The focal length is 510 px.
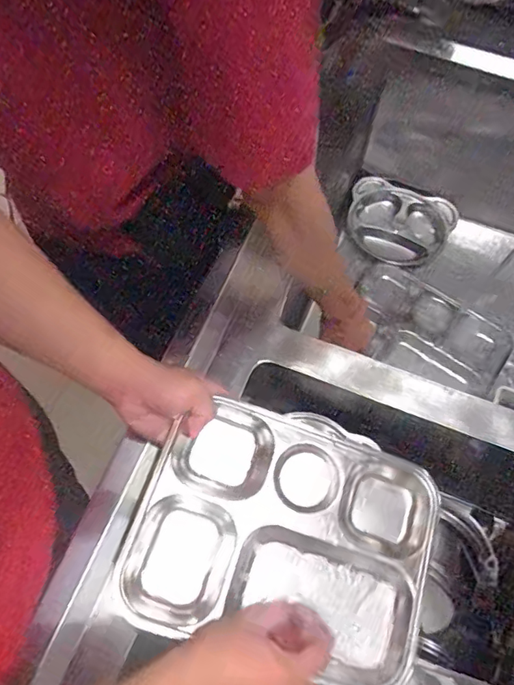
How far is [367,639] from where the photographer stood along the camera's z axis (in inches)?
19.27

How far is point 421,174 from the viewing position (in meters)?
1.059

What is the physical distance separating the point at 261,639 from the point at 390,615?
155mm

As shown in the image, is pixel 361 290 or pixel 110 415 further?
pixel 361 290

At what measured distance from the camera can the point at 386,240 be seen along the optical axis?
3.189 feet

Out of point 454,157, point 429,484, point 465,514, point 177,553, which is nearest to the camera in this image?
point 177,553

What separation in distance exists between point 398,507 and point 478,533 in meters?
0.146

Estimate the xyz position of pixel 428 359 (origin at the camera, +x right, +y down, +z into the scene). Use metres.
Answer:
(0.307, 0.033, 0.884)

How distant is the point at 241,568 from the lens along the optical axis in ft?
1.619

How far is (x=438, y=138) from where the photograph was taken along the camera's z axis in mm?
991

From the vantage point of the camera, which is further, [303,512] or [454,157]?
[454,157]

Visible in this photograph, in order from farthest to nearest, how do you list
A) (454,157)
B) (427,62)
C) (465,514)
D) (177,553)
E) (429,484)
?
(454,157)
(427,62)
(465,514)
(429,484)
(177,553)

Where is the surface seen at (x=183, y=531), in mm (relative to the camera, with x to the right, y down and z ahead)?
(-71, 191, 497)

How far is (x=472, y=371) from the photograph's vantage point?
0.869 m

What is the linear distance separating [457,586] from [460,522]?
77 millimetres

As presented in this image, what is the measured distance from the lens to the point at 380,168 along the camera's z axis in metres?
1.102

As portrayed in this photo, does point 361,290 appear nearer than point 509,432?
No

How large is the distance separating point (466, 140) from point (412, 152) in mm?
113

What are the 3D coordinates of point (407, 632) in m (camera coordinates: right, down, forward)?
(0.154, 0.295, 0.487)

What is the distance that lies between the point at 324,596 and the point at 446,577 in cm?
19.0

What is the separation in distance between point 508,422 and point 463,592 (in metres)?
0.217

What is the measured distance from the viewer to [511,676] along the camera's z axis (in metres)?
0.529

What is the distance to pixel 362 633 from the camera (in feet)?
1.611
